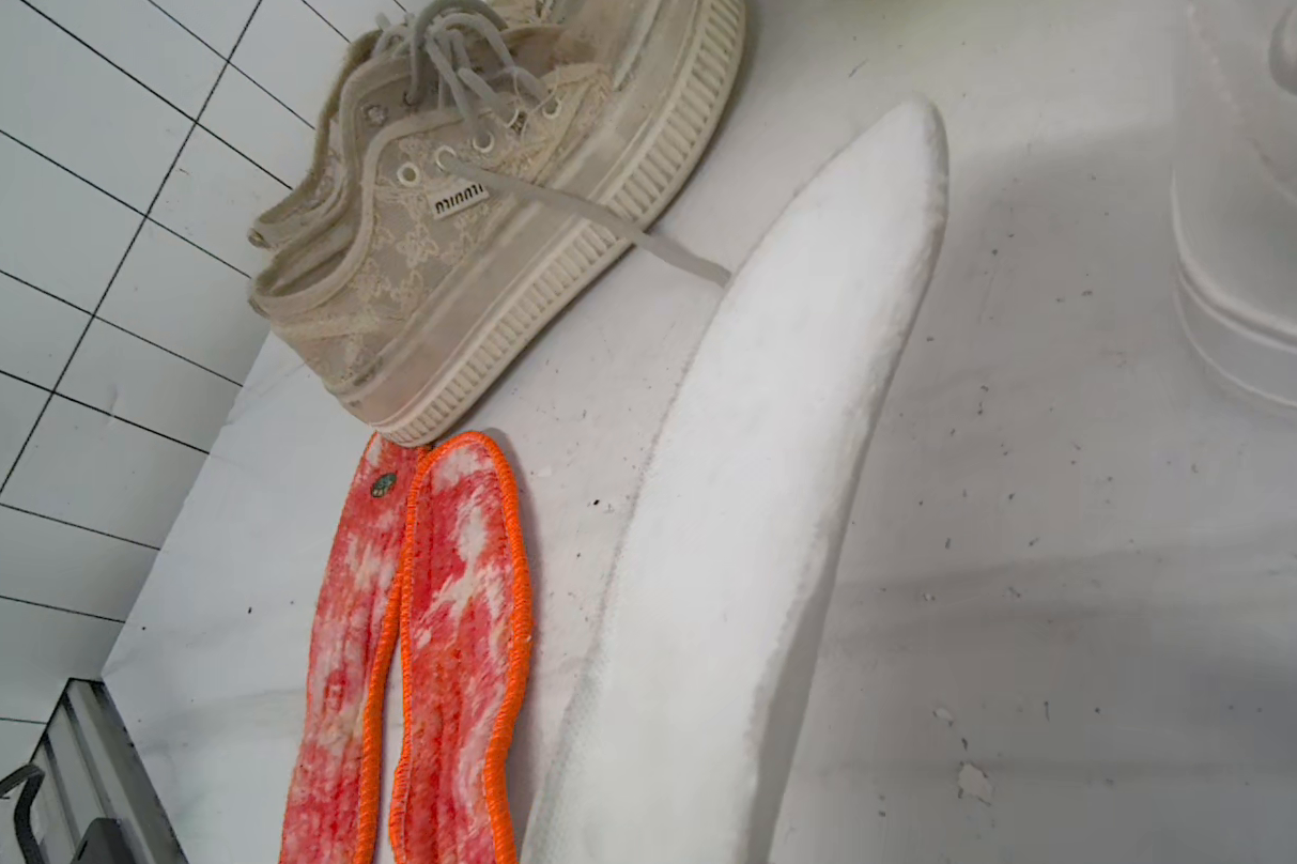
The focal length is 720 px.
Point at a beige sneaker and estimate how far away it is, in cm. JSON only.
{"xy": [543, 156], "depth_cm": 29.2}
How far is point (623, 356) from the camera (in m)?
0.300
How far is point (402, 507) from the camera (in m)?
0.348
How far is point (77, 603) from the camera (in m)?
0.580
